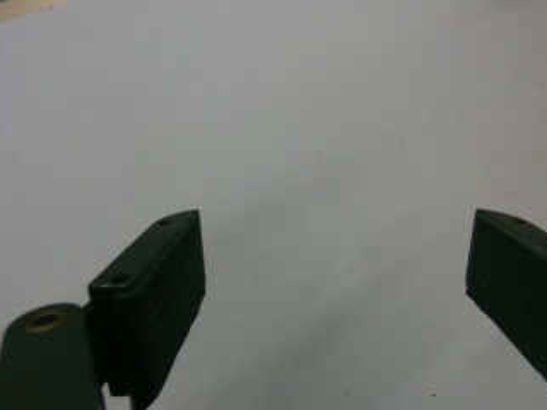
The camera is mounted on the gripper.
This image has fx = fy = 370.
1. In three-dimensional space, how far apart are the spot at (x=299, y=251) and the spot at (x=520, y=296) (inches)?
roughly 4.3 in
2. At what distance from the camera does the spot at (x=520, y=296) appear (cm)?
The depth is 7.5 cm.
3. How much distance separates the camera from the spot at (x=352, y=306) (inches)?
About 6.3 in from the camera.
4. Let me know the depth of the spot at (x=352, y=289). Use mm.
Its depth is about 163 mm.
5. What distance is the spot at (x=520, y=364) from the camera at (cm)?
I'd say 13.7 cm.
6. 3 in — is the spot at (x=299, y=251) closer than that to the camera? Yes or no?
No
